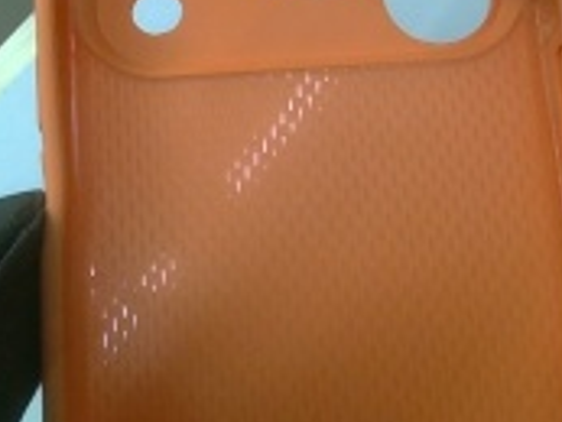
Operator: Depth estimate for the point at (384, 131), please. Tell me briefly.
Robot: Maybe 3.8 in.
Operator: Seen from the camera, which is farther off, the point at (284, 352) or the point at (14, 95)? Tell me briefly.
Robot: The point at (14, 95), I'd say.
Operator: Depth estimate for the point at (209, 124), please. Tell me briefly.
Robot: Roughly 3.7 in from the viewpoint.
